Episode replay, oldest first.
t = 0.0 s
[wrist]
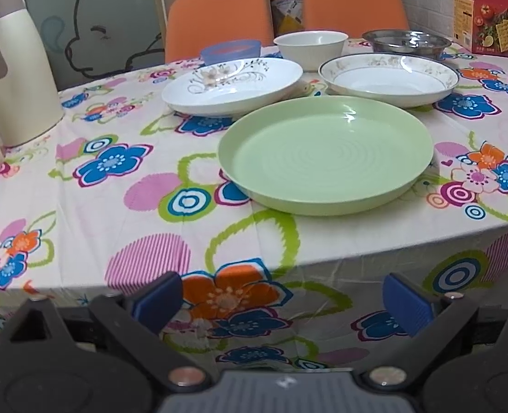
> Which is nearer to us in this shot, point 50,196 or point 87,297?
point 87,297
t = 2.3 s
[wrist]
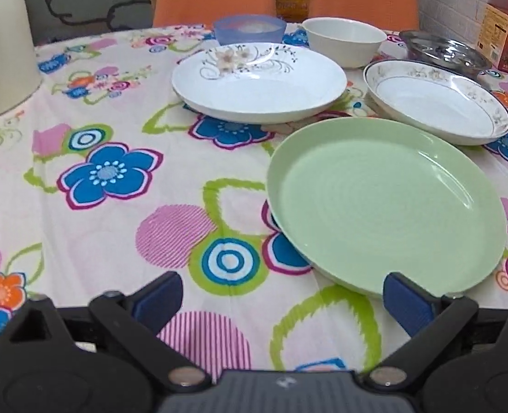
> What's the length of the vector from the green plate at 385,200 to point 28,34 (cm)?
49.5
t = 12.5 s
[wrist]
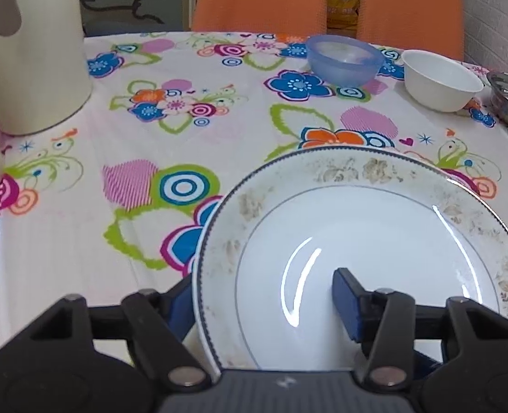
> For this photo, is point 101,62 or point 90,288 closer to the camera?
point 90,288
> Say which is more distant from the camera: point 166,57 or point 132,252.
point 166,57
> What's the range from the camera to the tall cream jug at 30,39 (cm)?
24.6
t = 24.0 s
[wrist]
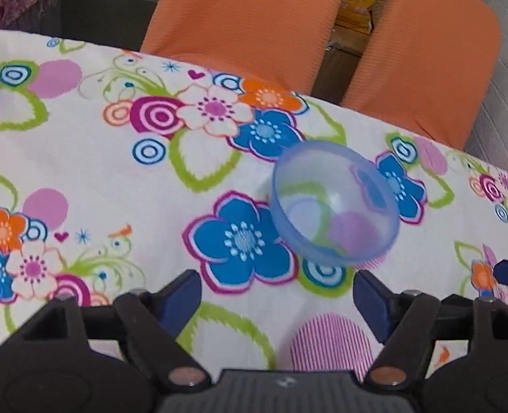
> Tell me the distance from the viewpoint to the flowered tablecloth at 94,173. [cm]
24.2
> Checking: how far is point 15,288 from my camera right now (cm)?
17.9
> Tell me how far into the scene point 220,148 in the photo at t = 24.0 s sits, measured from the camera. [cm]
28.7
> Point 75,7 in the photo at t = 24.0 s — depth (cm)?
112.5
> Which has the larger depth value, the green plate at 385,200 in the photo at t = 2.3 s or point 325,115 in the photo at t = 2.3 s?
point 325,115 in the photo at t = 2.3 s
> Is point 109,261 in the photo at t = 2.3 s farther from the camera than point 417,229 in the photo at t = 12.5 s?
Yes
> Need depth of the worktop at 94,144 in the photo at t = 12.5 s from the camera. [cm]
30.3
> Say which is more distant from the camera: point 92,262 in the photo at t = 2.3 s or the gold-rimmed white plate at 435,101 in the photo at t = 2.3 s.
gold-rimmed white plate at 435,101 in the photo at t = 2.3 s
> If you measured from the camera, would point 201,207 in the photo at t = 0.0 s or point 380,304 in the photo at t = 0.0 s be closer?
point 380,304 in the photo at t = 0.0 s
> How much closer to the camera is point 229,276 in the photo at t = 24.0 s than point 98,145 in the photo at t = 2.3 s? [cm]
7.0
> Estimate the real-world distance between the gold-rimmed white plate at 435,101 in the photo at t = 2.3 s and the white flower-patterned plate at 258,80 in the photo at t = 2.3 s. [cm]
22.0
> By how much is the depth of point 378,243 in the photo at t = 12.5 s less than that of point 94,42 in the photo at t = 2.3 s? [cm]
35.6
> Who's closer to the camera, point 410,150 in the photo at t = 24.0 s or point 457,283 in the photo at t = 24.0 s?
point 457,283 in the photo at t = 24.0 s
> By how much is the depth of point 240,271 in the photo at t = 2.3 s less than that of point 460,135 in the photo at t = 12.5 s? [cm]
14.4
